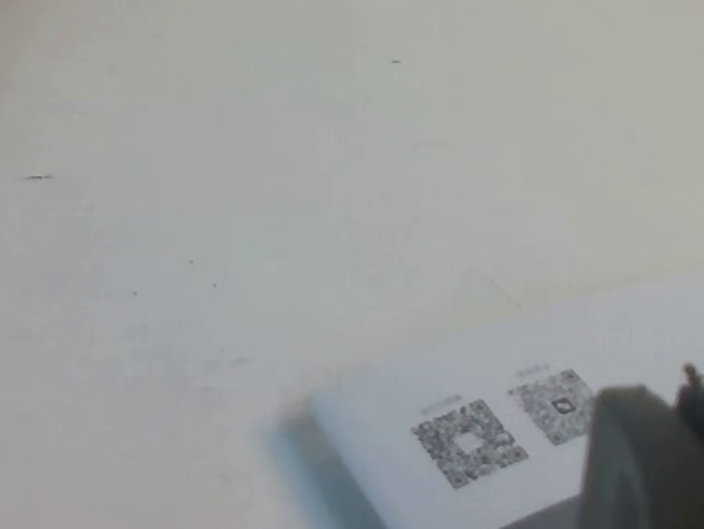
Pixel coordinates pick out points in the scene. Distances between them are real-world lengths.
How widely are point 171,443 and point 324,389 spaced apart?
42 mm

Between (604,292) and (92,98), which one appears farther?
(92,98)

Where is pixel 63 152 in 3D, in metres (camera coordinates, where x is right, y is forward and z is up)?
(-0.101, 0.373, 0.040)

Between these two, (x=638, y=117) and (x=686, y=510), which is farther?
(x=638, y=117)

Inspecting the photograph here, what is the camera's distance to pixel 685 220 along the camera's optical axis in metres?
0.354

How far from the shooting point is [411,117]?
395 mm

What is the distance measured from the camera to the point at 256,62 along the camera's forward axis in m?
0.422

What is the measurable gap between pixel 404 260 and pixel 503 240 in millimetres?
33

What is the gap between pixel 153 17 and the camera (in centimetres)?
44.9

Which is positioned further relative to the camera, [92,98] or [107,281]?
[92,98]

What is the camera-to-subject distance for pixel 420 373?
0.959 feet

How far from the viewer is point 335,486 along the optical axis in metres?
0.269

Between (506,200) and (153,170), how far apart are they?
0.118m

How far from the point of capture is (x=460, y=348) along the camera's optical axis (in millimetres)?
301

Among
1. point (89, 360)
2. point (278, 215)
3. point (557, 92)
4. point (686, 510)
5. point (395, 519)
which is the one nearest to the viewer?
point (686, 510)

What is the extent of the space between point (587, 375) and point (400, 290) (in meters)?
0.059

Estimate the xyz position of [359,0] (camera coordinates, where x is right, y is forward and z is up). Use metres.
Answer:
(0.003, 0.462, 0.112)

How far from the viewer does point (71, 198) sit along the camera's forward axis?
354mm

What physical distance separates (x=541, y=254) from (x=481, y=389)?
0.218 ft

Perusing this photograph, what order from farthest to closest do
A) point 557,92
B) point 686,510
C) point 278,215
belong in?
1. point 557,92
2. point 278,215
3. point 686,510

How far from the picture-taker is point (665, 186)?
1.205ft

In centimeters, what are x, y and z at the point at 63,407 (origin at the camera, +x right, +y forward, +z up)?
(-7.7, 28.5, -3.8)

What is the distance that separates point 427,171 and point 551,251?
0.053 metres
